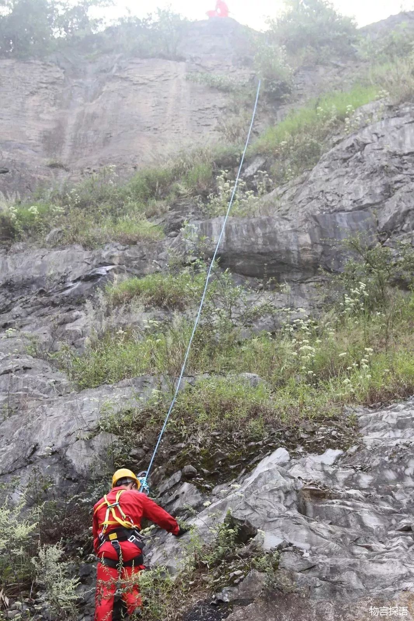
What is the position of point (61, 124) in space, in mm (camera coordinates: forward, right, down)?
(14289, -3613, -4629)

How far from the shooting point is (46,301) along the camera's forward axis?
9016mm

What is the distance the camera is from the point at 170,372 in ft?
20.7

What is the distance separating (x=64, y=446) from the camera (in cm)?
534

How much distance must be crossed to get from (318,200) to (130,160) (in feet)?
17.6

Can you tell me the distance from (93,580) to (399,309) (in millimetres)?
5044

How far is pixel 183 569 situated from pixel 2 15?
16425mm

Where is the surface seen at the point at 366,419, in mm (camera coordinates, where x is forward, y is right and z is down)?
(5262, 1459, 1003)

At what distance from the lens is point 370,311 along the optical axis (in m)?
7.80

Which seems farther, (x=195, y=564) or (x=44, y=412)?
(x=44, y=412)

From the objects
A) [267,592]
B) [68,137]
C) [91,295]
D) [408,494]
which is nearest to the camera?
[267,592]

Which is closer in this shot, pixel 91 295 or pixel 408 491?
pixel 408 491

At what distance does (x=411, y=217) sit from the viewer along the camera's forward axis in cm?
883

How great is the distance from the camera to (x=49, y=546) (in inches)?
170

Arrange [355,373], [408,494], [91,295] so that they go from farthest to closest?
[91,295]
[355,373]
[408,494]

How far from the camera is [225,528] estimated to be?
3941mm

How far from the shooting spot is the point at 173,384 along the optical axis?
5957mm

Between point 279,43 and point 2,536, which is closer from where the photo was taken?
point 2,536

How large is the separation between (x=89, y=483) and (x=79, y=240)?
220 inches

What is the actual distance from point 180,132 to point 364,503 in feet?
37.3

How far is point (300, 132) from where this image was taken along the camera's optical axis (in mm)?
11398

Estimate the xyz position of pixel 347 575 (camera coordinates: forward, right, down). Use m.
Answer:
(3.51, 0.86, 1.62)

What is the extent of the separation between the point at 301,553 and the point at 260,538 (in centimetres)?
29
